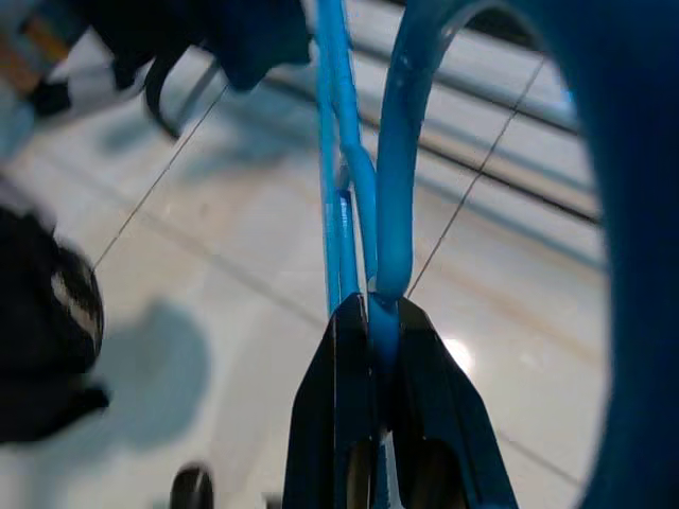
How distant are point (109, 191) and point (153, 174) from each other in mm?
93

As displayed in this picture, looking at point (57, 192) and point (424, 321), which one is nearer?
point (424, 321)

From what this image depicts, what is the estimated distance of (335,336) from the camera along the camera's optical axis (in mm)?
81

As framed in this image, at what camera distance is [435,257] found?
67.5 centimetres

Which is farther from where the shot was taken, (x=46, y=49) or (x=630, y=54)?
(x=46, y=49)

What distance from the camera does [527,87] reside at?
0.711m

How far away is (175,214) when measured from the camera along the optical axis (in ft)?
2.685

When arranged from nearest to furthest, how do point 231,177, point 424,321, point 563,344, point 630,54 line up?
point 630,54 < point 424,321 < point 563,344 < point 231,177

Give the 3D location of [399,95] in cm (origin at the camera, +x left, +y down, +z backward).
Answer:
(-1.1, -2.7, -7.4)

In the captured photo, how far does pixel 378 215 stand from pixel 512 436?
0.605 meters

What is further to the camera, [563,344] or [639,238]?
[563,344]

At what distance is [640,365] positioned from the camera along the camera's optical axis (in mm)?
63

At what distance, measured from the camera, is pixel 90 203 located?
33.24 inches

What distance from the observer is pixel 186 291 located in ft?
2.550

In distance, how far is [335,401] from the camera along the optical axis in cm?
6.9

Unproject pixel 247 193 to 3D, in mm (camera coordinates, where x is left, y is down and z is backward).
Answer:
(172, -109, -812)

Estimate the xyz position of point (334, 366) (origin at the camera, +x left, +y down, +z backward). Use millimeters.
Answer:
(1, 20, -75)

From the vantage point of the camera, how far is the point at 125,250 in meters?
0.811

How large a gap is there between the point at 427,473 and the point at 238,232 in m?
0.757

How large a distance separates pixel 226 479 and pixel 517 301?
1.700 feet

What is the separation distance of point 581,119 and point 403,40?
3.1cm

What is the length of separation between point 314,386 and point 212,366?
2.326 ft

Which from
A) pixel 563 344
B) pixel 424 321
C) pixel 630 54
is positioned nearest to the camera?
pixel 630 54
